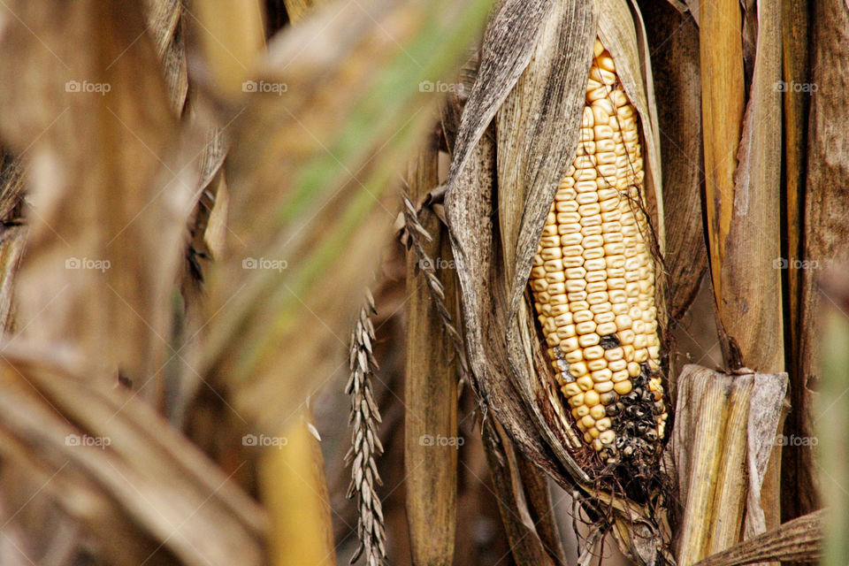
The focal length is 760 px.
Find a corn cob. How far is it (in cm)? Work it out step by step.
Pixel: (604, 280)
Opposite edges: (597, 40), (611, 461)
Apparent size = sqrt((611 - 597)**2 + (461 - 40)**2) = 421 px
Real size ~ 16.5 cm
Distance from the camera = focal length * real size / apparent size = 760 * 16.5 / 421 = 29.8 cm
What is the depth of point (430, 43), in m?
0.274
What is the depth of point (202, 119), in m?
0.297
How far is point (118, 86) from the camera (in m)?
0.289
